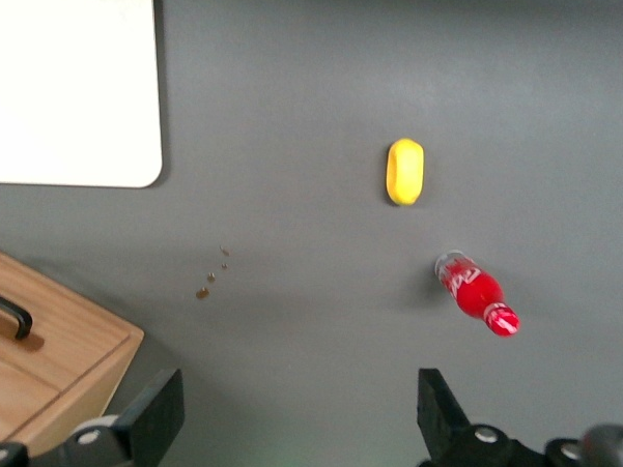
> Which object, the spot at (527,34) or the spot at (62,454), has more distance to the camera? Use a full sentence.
Of the spot at (527,34) and the spot at (62,454), the camera is farther from the spot at (527,34).
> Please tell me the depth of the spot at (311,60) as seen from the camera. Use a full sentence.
The range from the camera to the spot at (311,60) is 0.507 m.
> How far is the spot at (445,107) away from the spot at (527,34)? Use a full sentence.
The actual distance between the spot at (445,107) and the spot at (527,34) is close to 0.129 m.
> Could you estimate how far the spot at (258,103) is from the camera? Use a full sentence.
Measured from the camera, the spot at (258,103) is 0.521 m away.
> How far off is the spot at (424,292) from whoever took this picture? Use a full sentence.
The range from the camera to the spot at (424,292) is 0.563 m.
